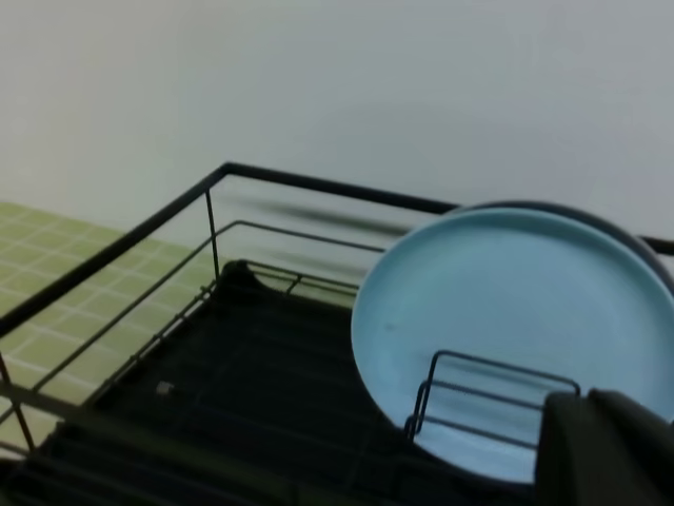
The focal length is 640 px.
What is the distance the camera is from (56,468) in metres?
0.347

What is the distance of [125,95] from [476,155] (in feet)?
0.934

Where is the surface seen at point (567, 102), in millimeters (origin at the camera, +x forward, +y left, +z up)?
(395, -148, 103)

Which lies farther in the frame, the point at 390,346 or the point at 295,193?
the point at 295,193

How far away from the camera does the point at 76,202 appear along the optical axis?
24.02 inches

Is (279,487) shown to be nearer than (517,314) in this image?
Yes

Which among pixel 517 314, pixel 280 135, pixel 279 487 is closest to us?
pixel 279 487

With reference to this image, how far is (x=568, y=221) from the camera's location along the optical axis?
0.310 m

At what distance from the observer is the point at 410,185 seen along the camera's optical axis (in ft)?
1.520

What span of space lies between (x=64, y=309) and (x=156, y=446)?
269mm

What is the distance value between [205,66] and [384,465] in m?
0.311

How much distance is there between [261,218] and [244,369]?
0.505 feet

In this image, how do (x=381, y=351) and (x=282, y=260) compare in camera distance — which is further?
(x=282, y=260)

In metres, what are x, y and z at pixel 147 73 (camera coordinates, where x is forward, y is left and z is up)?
(0.502, 0.138, 0.154)

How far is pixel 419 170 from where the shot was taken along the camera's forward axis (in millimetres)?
454

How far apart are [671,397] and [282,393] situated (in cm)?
21.2

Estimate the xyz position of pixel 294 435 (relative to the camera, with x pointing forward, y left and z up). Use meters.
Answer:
(0.370, 0.018, -0.095)

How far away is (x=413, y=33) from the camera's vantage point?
40.7cm

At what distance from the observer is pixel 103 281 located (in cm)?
52.1

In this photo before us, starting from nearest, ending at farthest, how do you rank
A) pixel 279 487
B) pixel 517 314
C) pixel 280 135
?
pixel 279 487 < pixel 517 314 < pixel 280 135

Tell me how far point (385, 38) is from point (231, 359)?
23.2 cm

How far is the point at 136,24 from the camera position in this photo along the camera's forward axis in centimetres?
48.1

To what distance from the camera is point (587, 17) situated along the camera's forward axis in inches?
14.47
